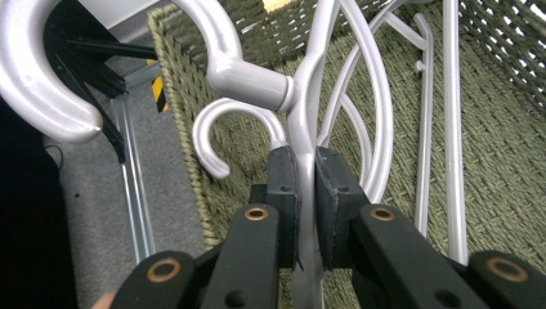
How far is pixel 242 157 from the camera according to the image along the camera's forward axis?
0.946ft

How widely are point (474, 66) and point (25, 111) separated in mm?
322

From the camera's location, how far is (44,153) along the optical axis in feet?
3.712

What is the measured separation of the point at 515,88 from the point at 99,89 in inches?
51.81

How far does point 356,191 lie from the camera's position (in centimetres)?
8.0

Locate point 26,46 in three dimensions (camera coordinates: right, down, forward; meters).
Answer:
(-0.075, -0.033, 0.084)

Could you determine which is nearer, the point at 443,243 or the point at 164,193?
the point at 443,243

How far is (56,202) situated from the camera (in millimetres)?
1061

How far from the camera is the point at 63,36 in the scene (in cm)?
99.2

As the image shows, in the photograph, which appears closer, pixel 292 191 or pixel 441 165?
pixel 292 191

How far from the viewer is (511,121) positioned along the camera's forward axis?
0.235 m

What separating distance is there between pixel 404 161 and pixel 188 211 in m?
0.847

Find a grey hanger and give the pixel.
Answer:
[309, 110]

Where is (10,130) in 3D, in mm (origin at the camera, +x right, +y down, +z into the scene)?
(-977, -89, 1033)

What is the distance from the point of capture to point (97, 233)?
3.353 ft

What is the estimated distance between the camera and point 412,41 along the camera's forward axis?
259mm

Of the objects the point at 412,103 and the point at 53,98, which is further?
the point at 412,103

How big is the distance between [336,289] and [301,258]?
164 mm
